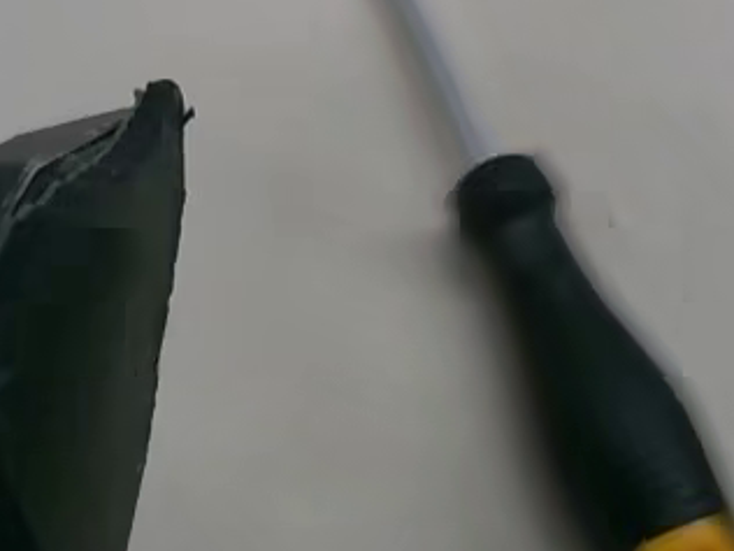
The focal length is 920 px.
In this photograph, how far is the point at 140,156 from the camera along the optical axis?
3.31 inches

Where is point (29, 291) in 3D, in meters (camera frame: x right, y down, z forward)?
(-0.023, 0.001, 0.064)

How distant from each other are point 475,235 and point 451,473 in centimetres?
4.1

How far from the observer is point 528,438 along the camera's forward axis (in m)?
0.157

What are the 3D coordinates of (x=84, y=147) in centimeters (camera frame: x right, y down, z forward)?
(-2.3, -1.1, 7.6)

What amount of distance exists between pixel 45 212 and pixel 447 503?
10.3 cm

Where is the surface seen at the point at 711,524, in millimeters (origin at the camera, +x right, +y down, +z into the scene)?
(48, 34, 126)

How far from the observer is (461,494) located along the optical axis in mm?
155

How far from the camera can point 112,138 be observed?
8.2 centimetres

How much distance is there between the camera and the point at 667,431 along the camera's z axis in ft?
0.441

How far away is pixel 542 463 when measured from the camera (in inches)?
6.07

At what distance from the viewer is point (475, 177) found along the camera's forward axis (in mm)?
166

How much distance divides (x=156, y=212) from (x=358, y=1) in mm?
136

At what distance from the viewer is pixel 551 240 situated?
0.158m

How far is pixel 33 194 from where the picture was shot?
0.222 ft
